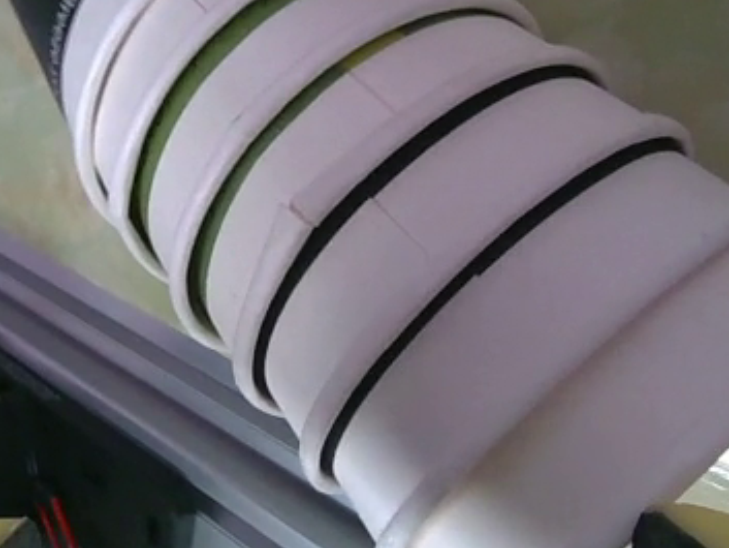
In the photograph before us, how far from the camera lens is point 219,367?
268 millimetres

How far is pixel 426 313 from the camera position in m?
0.105

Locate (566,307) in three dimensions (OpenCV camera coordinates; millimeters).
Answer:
(25, 4, 100)

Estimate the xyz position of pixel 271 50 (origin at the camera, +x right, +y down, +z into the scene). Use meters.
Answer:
(-0.014, -0.034, 0.121)

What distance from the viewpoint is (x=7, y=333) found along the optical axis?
32.9 cm

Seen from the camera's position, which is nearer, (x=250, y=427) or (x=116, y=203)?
(x=116, y=203)

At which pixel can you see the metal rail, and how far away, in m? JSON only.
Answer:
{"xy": [277, 544], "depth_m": 0.257}

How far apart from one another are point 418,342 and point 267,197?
0.031m

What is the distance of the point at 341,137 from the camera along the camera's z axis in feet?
0.368

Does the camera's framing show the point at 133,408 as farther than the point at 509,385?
Yes

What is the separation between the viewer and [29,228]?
315 mm

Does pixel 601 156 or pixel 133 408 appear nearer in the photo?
pixel 601 156

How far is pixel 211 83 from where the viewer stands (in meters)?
0.125

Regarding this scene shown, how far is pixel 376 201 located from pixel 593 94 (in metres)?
0.037

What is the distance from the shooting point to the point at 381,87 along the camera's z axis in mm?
115

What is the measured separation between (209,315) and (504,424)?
58 millimetres

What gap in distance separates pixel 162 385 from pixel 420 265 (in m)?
0.205

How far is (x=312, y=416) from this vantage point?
0.110m
